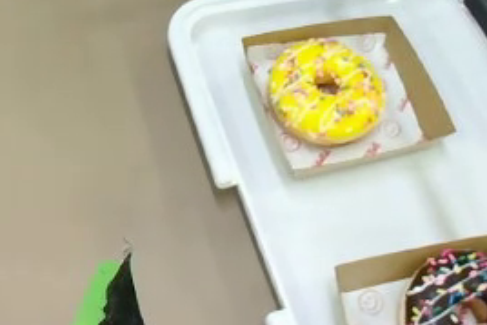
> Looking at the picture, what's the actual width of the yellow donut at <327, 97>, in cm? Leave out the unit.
9.4
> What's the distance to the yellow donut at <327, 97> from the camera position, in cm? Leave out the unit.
51.0
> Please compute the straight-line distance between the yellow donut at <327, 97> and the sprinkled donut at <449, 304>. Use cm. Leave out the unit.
18.4
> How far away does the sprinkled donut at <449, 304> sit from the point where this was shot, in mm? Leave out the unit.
415
